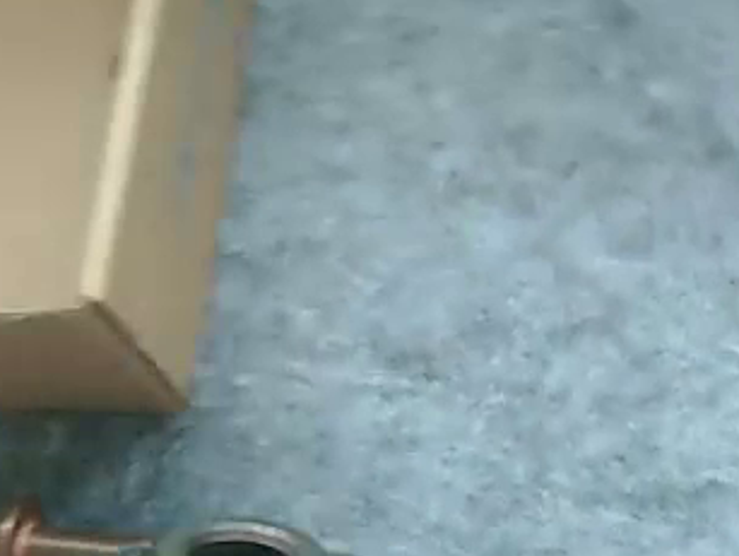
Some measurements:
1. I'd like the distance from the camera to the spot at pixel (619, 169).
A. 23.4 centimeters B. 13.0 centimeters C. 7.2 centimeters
A. 23.4 centimeters
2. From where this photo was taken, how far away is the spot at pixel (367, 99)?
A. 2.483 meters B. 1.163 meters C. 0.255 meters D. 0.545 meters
C. 0.255 meters
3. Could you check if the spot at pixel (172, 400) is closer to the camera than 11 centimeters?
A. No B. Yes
A. No
